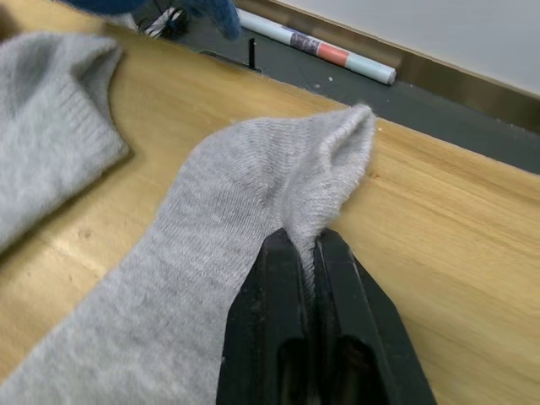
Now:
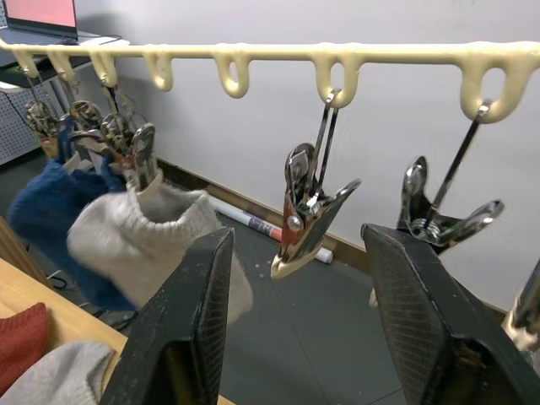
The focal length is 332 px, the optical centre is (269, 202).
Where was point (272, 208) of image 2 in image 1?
[320, 16]
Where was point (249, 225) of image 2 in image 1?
[291, 44]
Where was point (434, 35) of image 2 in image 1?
out of view
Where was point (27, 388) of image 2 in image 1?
out of view
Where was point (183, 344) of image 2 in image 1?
on the gripper
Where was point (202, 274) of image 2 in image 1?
on the gripper
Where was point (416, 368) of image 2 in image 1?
on the gripper
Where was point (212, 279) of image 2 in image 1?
on the gripper
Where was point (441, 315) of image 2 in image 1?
on the gripper
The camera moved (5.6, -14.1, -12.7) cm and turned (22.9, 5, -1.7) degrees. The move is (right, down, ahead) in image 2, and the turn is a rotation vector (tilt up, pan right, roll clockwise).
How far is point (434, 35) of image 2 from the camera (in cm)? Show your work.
Same point in image 1: out of view, so can't triangulate
Depth ~ 63.4 cm
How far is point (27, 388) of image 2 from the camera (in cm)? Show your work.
Same point in image 1: out of view, so can't triangulate
Depth ~ 26.1 cm
